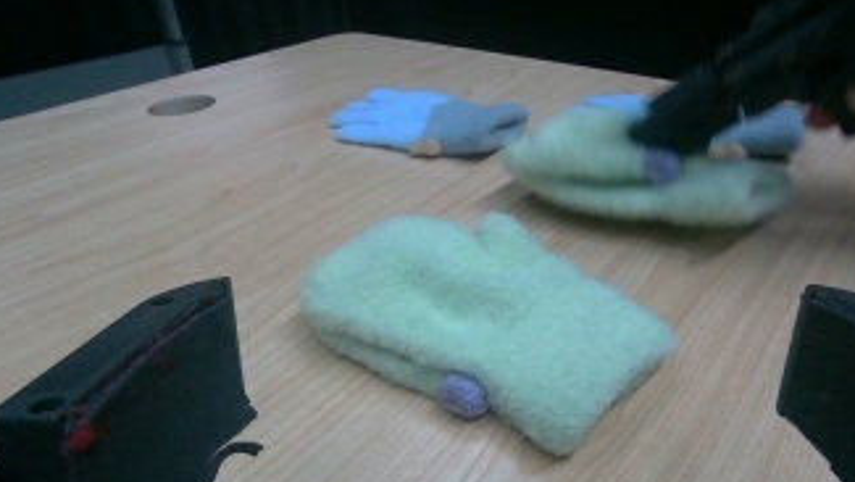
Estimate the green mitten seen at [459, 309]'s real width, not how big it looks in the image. about 10.6 cm
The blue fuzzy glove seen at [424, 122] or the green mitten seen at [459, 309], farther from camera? the blue fuzzy glove
